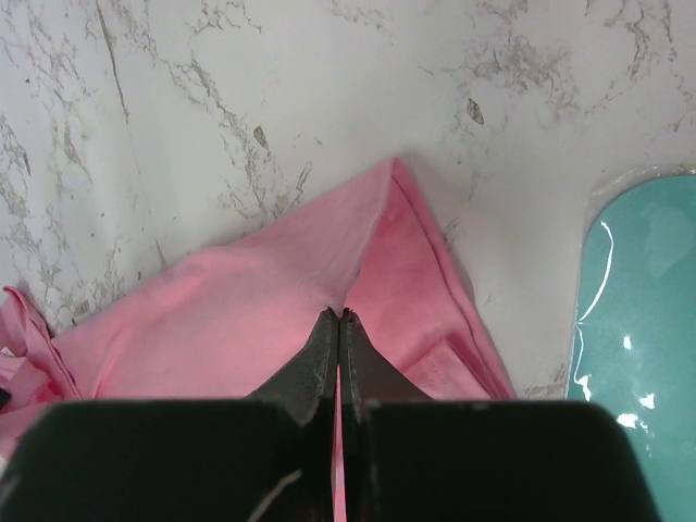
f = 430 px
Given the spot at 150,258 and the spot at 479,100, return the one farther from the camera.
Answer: The spot at 150,258, it's more distant.
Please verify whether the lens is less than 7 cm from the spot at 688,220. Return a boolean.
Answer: false
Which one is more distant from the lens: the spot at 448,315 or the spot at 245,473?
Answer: The spot at 448,315 is the farther one.
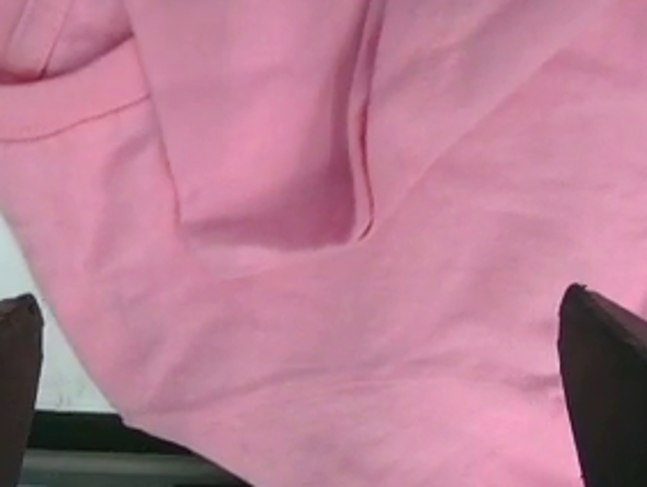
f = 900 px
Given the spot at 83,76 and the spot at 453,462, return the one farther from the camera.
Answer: The spot at 453,462, it's more distant.
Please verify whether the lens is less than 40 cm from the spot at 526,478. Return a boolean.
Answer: true
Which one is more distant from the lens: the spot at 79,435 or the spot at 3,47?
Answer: The spot at 79,435 is the farther one.
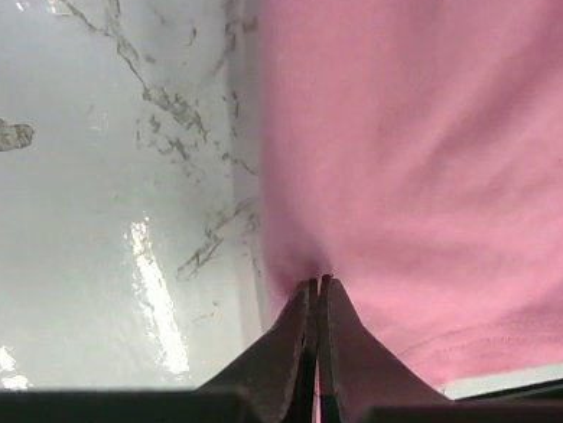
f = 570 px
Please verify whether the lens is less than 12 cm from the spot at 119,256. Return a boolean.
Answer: false
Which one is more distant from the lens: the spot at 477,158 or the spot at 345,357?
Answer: The spot at 477,158 is the farther one.
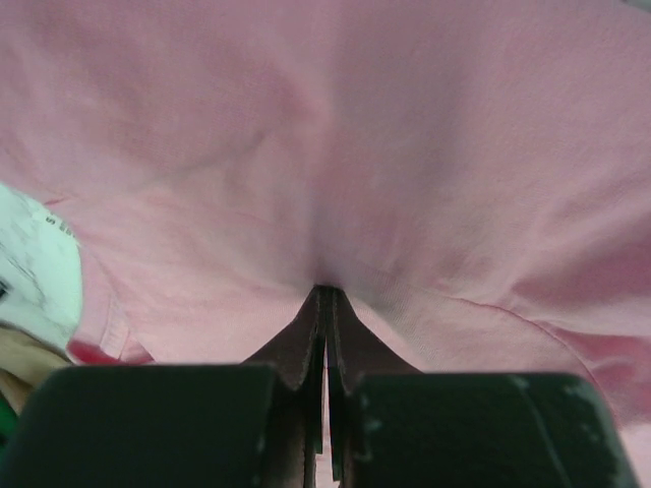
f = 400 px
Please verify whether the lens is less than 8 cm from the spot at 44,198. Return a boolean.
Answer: false
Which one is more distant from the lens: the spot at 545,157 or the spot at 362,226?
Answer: The spot at 362,226 is the farther one.
